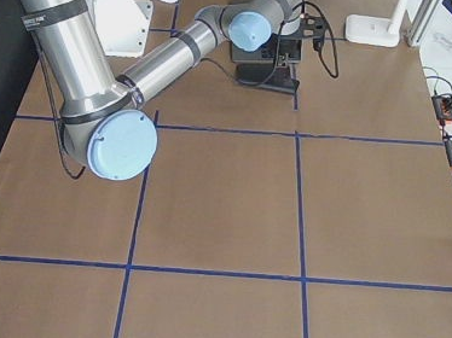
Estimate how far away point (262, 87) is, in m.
1.33
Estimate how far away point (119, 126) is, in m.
0.68
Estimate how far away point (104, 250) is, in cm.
104.6
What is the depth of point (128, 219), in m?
1.09
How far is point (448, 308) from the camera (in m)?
0.97
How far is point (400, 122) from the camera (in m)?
1.27
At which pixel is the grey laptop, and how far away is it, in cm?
(283, 46), 104.3 cm
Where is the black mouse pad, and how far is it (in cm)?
(280, 79), 109.9 cm
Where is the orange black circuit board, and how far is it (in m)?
(444, 105), 1.383 m
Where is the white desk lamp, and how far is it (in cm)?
(357, 28), 145.5 cm
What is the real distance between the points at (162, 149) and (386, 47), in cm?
79.8
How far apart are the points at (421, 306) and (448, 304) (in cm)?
6.1
